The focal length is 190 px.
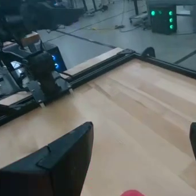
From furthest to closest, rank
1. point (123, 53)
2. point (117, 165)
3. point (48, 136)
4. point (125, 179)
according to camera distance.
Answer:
point (123, 53)
point (48, 136)
point (117, 165)
point (125, 179)

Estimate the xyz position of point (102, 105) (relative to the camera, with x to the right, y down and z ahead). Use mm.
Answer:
(17, 22, 570)

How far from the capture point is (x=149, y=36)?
354.0cm

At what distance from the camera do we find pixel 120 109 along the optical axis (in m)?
0.526

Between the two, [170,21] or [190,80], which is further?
[170,21]

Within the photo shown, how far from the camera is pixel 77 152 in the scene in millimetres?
77

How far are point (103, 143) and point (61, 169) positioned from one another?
38.4cm

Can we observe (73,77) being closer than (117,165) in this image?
No

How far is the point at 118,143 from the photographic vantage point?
42.5 centimetres

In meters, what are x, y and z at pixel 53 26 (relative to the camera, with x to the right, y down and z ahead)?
(-0.104, -0.171, 0.464)

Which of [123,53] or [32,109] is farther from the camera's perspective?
[123,53]

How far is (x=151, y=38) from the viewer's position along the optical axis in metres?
3.380

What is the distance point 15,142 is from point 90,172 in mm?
264

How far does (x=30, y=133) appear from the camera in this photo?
0.558 m

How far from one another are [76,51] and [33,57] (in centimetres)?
327.0

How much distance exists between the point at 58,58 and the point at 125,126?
9.057 ft

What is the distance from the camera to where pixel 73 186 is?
7.5 cm

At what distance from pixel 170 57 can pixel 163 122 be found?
238.8 centimetres

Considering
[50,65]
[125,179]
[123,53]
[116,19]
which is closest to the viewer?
[125,179]

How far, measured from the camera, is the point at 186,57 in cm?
243.2

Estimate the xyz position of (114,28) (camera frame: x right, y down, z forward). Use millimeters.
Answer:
(417, -1751, 4632)

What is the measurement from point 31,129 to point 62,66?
2675 mm

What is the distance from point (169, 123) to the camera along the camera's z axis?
42.5 centimetres
